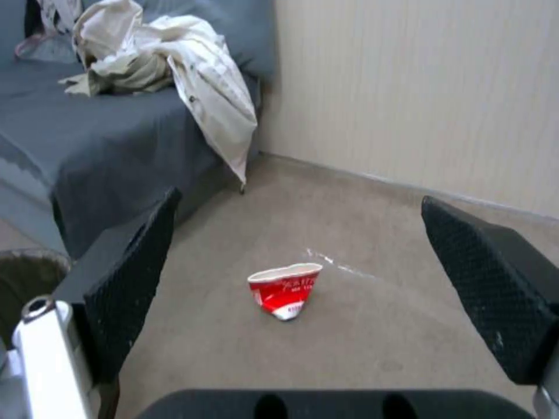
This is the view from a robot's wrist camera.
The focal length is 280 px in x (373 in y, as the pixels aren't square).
Which is nearer to us in this shot, point (328, 359) or point (290, 27)? Reply in plain English.
=> That's point (328, 359).
Which of point (242, 66) and point (521, 366) is at the front, depth-wise? Reply in plain English.
=> Point (521, 366) is in front.
Measure point (19, 62) to point (521, 366), straight line. Reply in plain English.
=> That's roughly 1844 millimeters.
How far is point (19, 62) from me, looking through this camera? Reply in plain English.
=> It's roughly 1305 millimeters from the lens.
Which is further off, point (386, 261) or point (516, 340)? Reply in plain English.
=> Probably point (386, 261).
How far is point (386, 261) from point (242, 66)? Reply in plain English.
=> 668 millimeters
